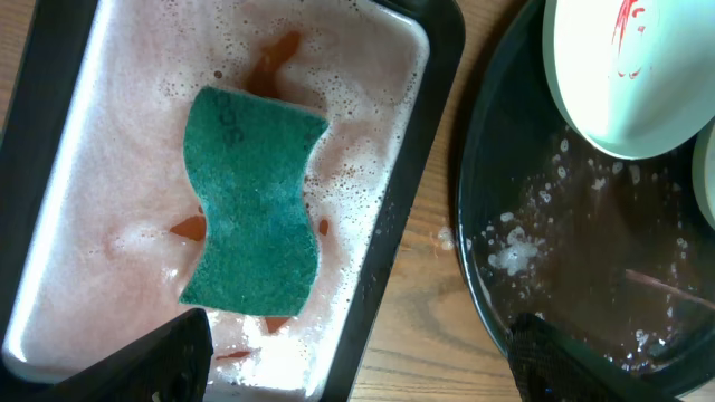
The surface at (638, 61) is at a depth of 0.254 meters.
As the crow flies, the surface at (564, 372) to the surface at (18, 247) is 0.241 meters.
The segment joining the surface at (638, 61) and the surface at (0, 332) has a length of 0.422 meters.
